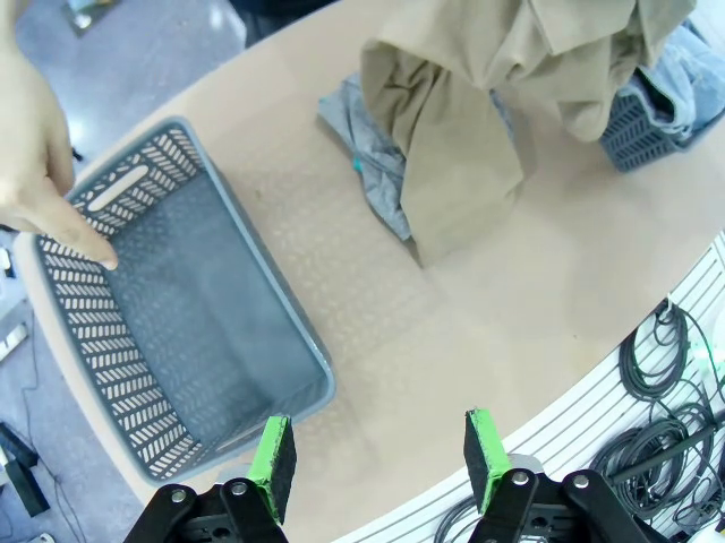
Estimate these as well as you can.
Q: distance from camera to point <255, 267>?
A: 46.0 cm
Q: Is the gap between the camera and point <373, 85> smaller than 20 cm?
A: no
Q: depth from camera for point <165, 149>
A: 37.9 cm
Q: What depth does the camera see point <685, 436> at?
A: 55.4 cm
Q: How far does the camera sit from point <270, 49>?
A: 48.2 cm
